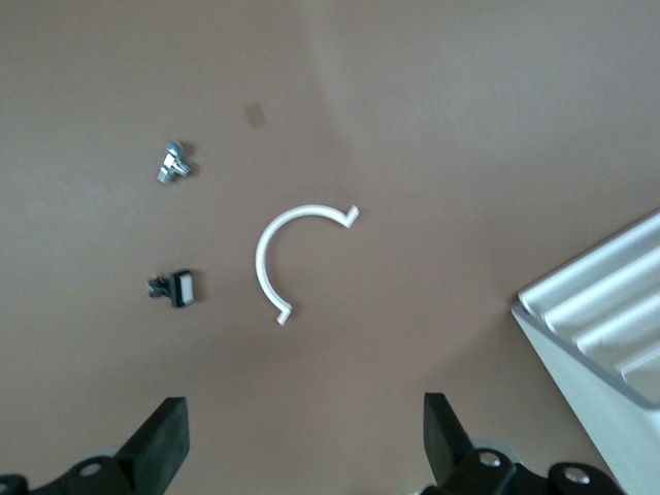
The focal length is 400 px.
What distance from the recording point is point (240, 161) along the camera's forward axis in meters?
0.560

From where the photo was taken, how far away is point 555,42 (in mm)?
528

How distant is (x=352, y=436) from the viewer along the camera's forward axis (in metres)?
0.630

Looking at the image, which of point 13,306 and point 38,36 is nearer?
point 38,36

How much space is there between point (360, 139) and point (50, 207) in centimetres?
45.8

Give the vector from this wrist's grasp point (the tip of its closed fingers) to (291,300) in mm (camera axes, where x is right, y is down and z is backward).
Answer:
(-52, 10, -429)

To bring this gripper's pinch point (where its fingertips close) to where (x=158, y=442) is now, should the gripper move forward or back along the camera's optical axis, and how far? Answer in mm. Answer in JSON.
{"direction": "back", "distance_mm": 40}

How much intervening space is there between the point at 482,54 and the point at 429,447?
541 millimetres

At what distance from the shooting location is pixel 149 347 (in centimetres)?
60.9

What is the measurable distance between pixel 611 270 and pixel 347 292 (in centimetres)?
37.3

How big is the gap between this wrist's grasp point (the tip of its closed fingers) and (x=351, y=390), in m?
0.479

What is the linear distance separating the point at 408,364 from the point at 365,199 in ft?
0.850

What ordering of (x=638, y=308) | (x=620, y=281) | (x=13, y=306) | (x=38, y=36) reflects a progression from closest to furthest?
1. (x=638, y=308)
2. (x=620, y=281)
3. (x=38, y=36)
4. (x=13, y=306)

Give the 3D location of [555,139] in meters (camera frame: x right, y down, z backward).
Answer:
(0.308, -0.156, -0.549)

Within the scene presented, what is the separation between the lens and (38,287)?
0.595 m

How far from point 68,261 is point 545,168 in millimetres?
702

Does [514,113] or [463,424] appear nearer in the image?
[514,113]

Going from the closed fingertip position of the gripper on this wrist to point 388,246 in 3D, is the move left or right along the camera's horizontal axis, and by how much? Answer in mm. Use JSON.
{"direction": "right", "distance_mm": 90}

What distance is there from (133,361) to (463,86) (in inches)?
24.77

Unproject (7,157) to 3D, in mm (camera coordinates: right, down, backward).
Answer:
(-462, -135, -563)

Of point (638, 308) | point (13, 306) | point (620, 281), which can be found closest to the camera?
point (638, 308)

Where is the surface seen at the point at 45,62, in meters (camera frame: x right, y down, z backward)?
(-0.391, -0.258, -0.540)

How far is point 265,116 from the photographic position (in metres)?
0.548

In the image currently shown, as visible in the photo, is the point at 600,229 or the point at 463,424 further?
the point at 463,424

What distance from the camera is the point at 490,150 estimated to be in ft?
1.814

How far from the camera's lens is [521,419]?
0.622 m

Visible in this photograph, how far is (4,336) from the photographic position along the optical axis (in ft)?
1.998
